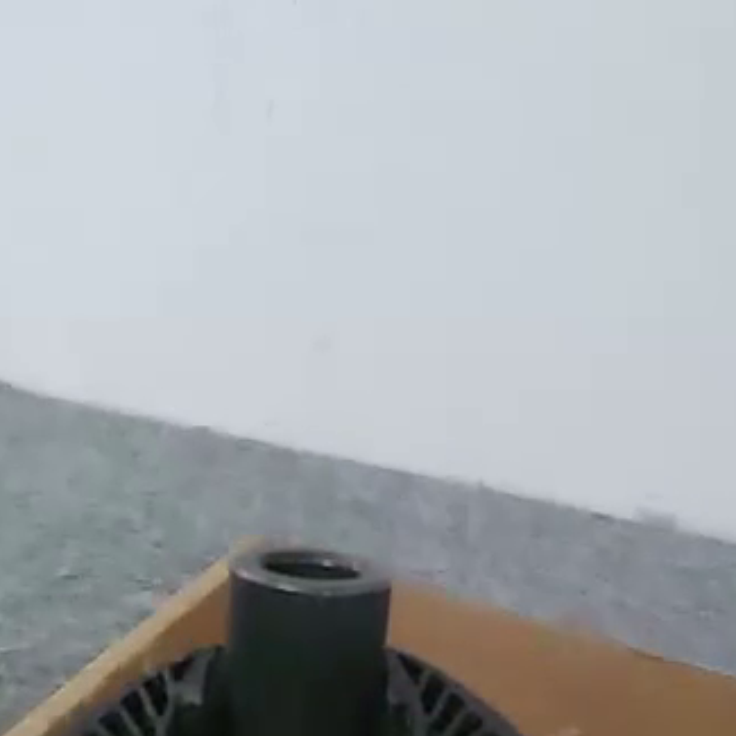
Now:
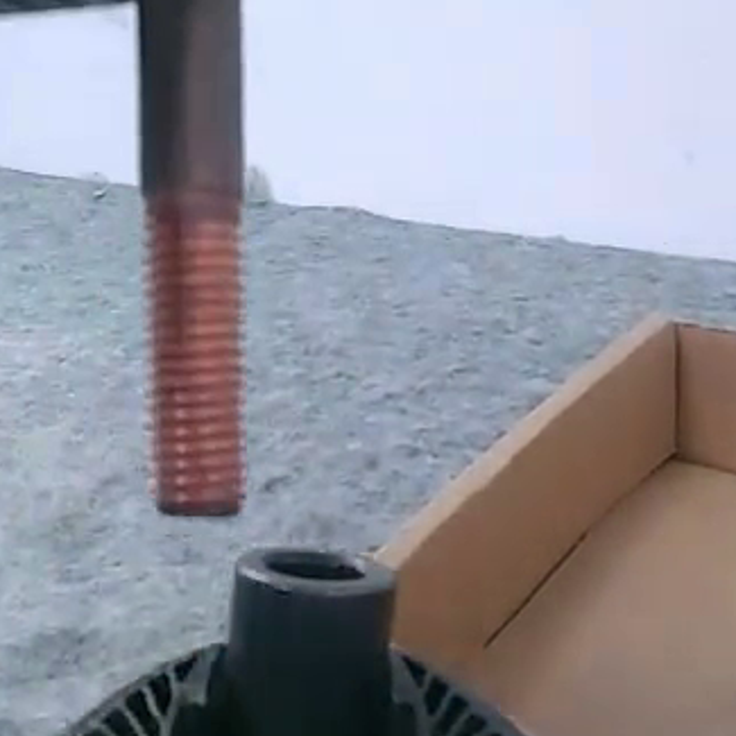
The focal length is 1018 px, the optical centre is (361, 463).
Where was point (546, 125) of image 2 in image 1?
[192, 318]
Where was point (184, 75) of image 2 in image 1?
moved
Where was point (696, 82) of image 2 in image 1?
[329, 296]
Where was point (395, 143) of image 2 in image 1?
[39, 318]
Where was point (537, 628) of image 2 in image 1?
out of view
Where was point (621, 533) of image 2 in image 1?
out of view
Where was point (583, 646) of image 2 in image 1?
out of view
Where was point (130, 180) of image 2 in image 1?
out of view
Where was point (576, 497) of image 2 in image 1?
out of view
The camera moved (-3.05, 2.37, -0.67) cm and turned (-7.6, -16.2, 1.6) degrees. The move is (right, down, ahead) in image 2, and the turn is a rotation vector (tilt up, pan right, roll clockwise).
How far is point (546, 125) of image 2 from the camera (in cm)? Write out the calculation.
Match in image 1: (192, 318)
Lens distortion: small
Without the rotation = (192, 318) rotated by (7.6, 16.2, -1.6) degrees = (476, 178)
Shift in x = 476 − 546 = -70 px
Pixels from centre = 476 − 361 = 115 px
Depth = (focal length × move right − pixels from centre × move ahead) ÷ shift = (1018 × (-3.05) − 115 × (-0.67)) ÷ (-70) = (-3104.9 − (-77.05)) ÷ (-70) = -3027.85 ÷ (-70) = 43.3 cm
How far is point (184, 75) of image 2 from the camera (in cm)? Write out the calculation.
Match in image 1: it moved, so can't triangulate
Estimated depth ≈ 8.7 cm
